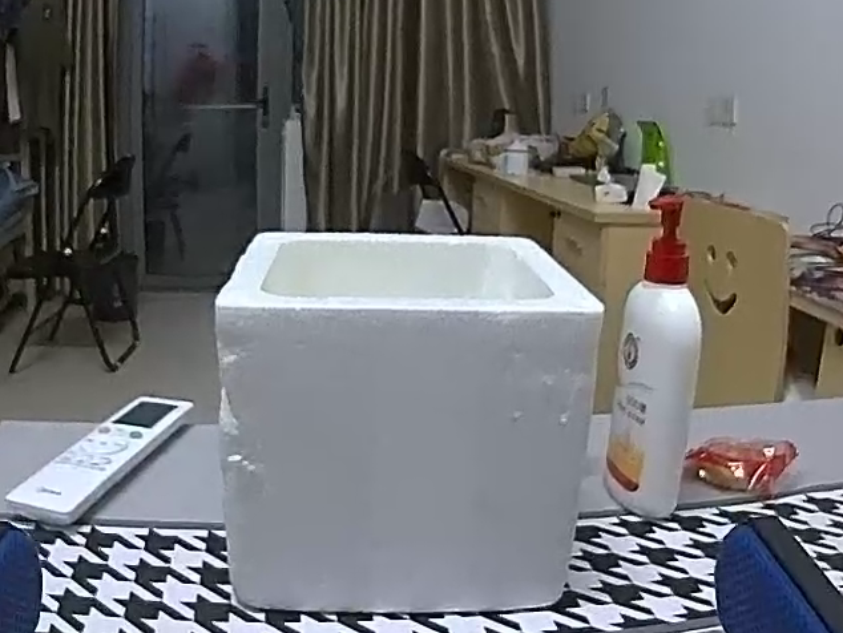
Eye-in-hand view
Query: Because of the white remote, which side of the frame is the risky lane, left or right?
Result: Left.
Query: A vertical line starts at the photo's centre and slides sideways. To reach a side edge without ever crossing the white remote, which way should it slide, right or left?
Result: Right.
